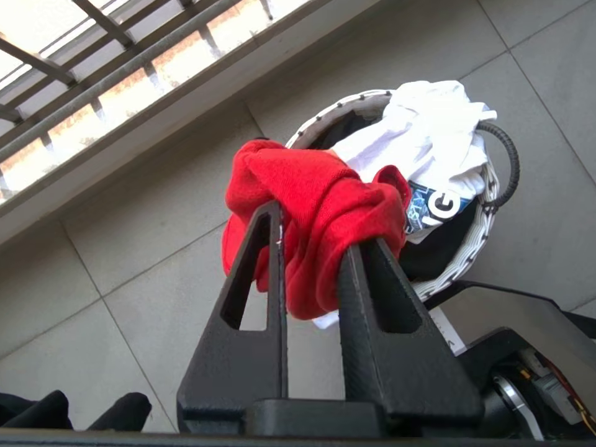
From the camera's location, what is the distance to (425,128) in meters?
0.68

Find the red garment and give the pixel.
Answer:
(310, 204)

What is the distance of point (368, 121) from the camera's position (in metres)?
0.76

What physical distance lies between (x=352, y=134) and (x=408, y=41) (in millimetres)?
486

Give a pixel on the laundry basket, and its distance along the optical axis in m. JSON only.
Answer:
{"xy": [487, 204], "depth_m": 0.670}

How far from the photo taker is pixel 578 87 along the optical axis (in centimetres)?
100.2

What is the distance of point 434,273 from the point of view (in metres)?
0.71

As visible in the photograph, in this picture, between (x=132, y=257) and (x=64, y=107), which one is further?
(x=132, y=257)

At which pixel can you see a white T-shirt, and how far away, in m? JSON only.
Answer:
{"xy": [421, 130], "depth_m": 0.683}

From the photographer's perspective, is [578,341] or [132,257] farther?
[132,257]

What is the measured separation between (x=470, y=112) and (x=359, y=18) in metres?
0.52

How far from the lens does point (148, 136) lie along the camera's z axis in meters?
0.96

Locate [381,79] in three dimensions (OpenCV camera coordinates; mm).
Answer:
(211, -371, 1060)

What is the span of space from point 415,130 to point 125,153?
2.245ft

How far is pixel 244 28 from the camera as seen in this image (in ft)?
2.67

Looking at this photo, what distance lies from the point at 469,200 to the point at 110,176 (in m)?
0.87

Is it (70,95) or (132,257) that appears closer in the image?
(70,95)

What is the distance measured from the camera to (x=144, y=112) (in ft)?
2.72

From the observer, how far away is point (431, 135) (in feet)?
2.23

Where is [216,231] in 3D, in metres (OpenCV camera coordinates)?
(-0.227, 0.020, 1.101)
